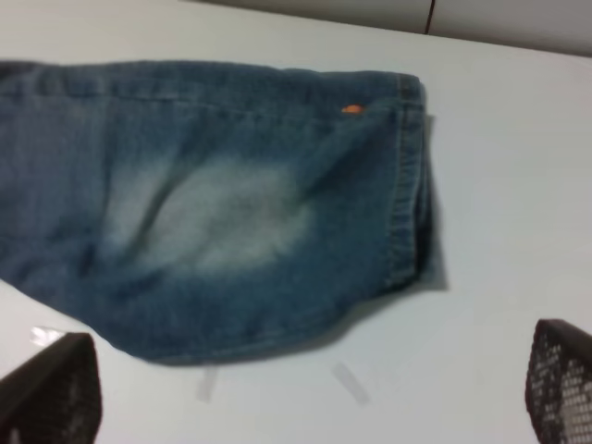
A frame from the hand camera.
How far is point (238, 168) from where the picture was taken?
The z-distance from the camera to point (238, 168) is 45.2 cm.
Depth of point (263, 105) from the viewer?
The estimated depth of point (263, 105) from the camera is 47.2 cm.
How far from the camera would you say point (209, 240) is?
In this image, the depth of point (209, 240) is roughly 43.1 cm.
